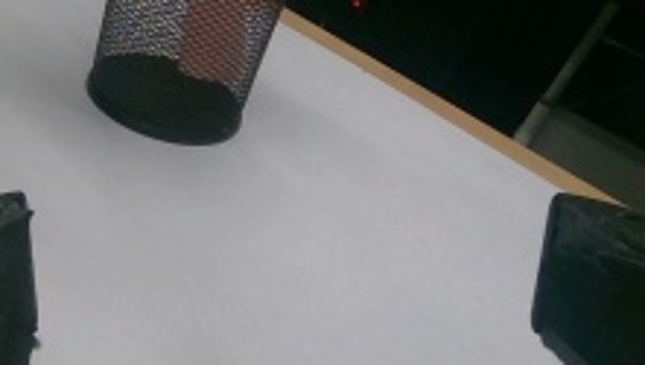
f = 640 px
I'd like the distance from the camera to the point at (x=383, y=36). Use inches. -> approximately 75.5 inches
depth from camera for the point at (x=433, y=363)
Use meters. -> approximately 0.245 meters
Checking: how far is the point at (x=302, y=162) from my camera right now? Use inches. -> approximately 13.2 inches
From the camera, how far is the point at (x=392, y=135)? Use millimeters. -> approximately 409 millimeters
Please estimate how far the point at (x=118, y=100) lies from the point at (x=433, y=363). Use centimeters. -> approximately 18.1 centimeters
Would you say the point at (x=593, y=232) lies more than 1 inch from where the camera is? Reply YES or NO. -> YES
